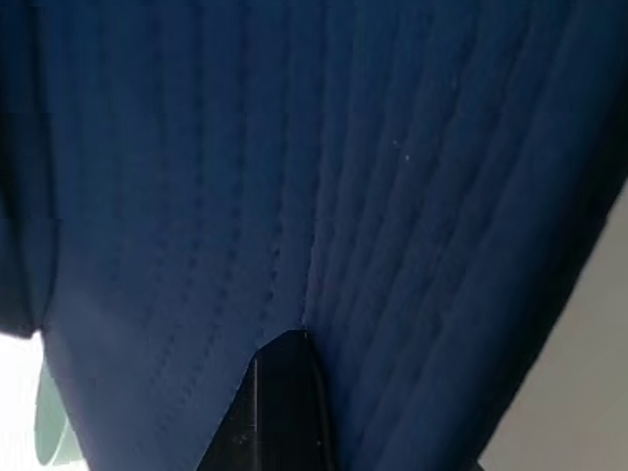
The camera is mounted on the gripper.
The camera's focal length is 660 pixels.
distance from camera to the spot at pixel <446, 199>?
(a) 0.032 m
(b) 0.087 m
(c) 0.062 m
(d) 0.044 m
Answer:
(c) 0.062 m
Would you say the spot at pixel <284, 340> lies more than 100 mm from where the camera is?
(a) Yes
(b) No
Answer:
(b) No
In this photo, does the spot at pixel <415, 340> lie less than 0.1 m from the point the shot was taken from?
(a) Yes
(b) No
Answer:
(a) Yes
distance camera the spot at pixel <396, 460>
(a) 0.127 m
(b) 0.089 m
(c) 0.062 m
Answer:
(c) 0.062 m
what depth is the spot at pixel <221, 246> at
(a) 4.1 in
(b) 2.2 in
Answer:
(a) 4.1 in
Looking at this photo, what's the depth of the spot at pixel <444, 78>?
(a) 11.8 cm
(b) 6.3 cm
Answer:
(b) 6.3 cm
